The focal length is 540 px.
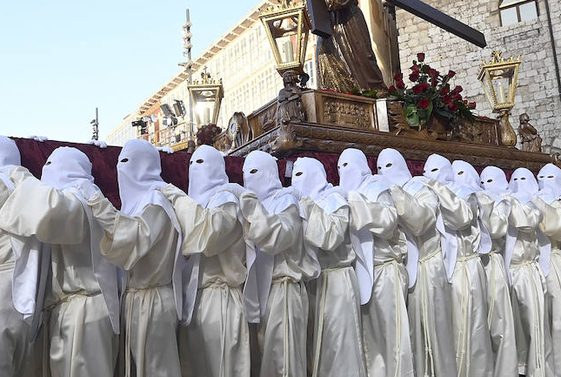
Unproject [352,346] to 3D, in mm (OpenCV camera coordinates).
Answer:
(453, 999, 3369)

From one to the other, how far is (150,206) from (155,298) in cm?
50

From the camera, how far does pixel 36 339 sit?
9.49 feet

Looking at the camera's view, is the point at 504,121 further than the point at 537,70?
No

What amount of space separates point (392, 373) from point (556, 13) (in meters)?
16.8

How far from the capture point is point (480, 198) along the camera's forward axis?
4.32 meters

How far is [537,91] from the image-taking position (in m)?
17.0

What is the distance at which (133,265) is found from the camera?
111 inches

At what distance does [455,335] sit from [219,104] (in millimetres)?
4088

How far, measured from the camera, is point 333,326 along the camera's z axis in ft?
11.2

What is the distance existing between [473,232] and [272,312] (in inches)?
76.3

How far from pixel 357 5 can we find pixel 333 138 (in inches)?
114

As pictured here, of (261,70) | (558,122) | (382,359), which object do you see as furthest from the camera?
(261,70)

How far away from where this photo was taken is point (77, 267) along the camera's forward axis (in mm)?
2671

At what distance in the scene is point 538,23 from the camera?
1727 centimetres

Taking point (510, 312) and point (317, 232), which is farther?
point (510, 312)

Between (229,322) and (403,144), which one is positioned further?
(403,144)

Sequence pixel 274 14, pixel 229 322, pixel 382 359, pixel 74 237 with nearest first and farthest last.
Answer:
pixel 74 237 < pixel 229 322 < pixel 382 359 < pixel 274 14

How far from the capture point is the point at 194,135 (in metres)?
6.86

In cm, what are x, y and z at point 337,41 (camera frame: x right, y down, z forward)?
(77, -202, 755)

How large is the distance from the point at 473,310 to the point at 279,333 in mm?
1648

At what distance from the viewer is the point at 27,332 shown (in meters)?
2.46

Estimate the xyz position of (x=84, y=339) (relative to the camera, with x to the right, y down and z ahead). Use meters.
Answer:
(-0.96, 0.74, 2.56)
